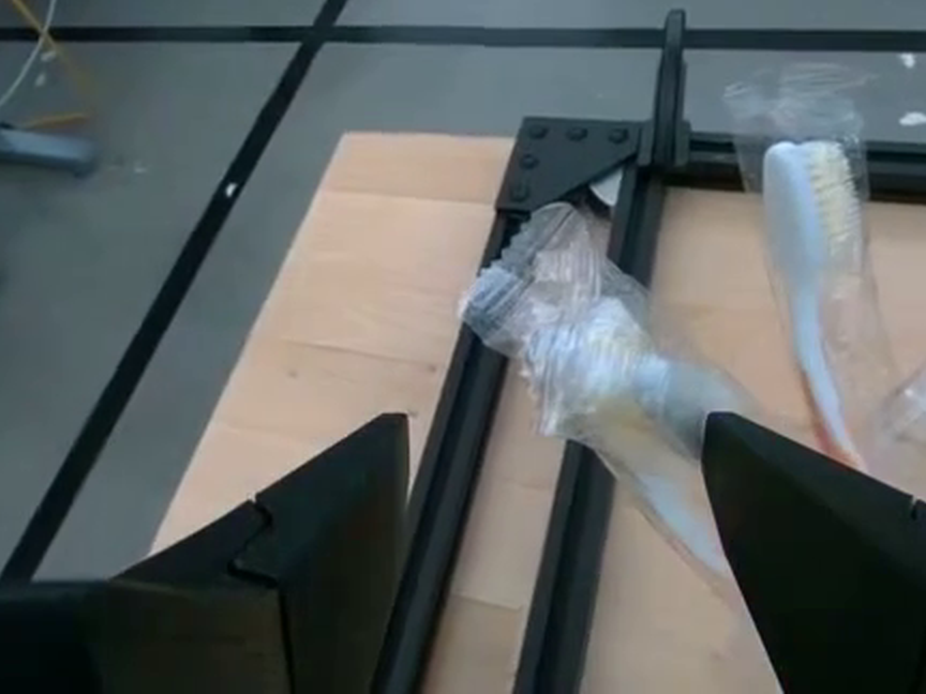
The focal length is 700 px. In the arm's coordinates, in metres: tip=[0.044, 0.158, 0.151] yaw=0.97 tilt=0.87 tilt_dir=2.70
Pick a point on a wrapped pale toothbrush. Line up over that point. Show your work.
Wrapped pale toothbrush: pixel (813, 266)
Going straight down, the gripper lands at: (602, 583)
Error right in the picture ≈ 0.055 m
Error up in the picture ≈ 0.046 m
Picture right, in the arm's axes = (cos(yaw), sin(yaw)) = (cos(0.97), sin(0.97)) = (0.565, 0.825)
Picture up, in the arm's axes = (-sin(yaw), cos(yaw)) = (-0.825, 0.565)
Move = error right · picture right + error up · picture up = 0.055 · (0.565, 0.825) + 0.046 · (-0.825, 0.565) = (-0.007, 0.071) m
New position = tip + move = (0.044, 0.158) + (-0.007, 0.071) = (0.037, 0.229) m
Length of the move = √((-0.007)² + 0.071²) = 0.071 m
Lined up to begin with (within 0.02 m)? 0.071 ≥ 0.02, so no
